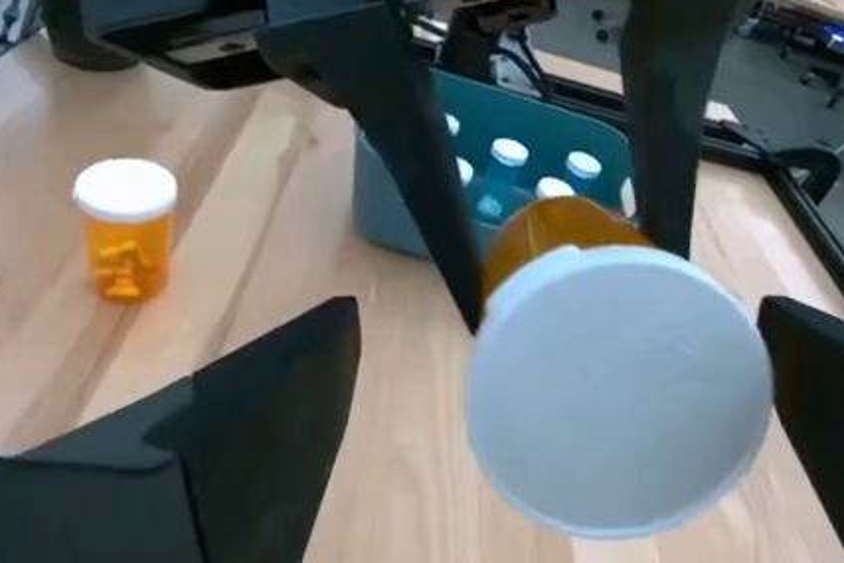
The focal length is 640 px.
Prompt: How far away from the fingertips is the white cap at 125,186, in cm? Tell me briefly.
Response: The separation between the fingertips and the white cap at 125,186 measures 28.6 cm.

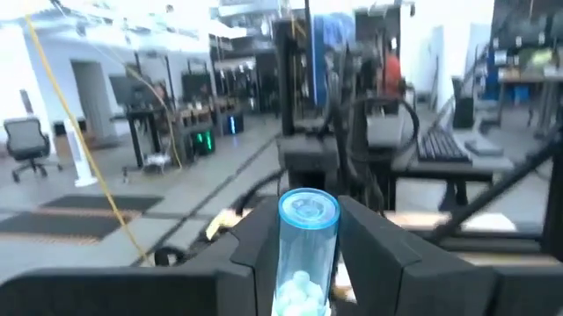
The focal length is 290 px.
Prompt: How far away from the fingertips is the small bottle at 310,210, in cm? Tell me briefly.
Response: The separation between the fingertips and the small bottle at 310,210 measures 1.3 cm.

